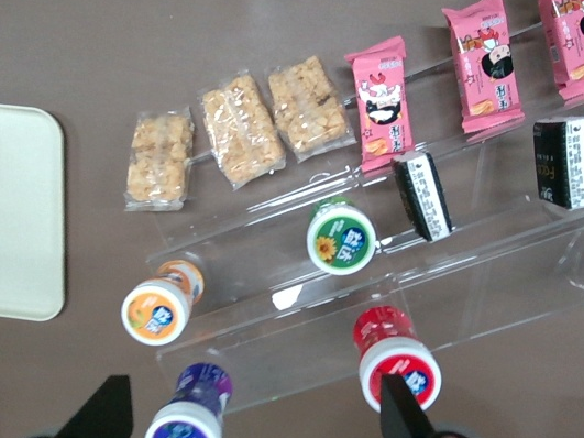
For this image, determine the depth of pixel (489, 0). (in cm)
Somewhere near 41.4cm.
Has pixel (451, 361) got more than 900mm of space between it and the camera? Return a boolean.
False
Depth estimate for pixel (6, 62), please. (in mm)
Maybe 492mm.
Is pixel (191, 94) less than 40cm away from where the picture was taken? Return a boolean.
False
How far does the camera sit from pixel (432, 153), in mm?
Approximately 473mm.
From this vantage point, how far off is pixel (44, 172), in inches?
The depth is 20.1in.
